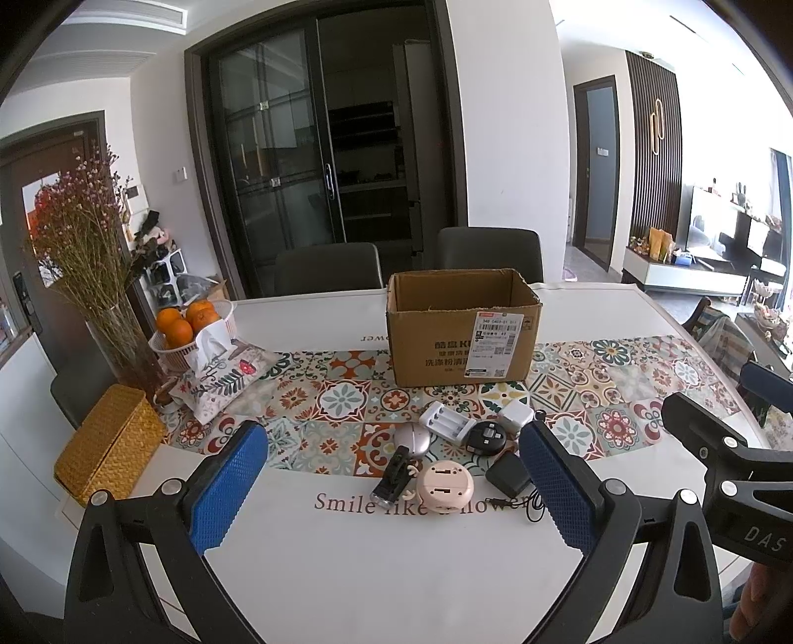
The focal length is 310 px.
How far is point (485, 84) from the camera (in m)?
1.09
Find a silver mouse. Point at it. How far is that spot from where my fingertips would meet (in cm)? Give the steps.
Where the fingertips would meet: at (392, 416), depth: about 13.1 cm
Silver mouse: at (409, 434), depth: about 40.7 cm
Forward = object depth - fingertip depth = 40.7 - 13.1 = 27.6 cm
Right of the fingertips: about 2.2 cm
Down from the fingertips: about 10.1 cm
Total distance = sqrt(forward^2 + right^2 + down^2) = sqrt(27.6^2 + 2.2^2 + 10.1^2) = 29.5 cm
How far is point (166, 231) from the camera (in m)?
1.63
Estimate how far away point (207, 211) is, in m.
1.57
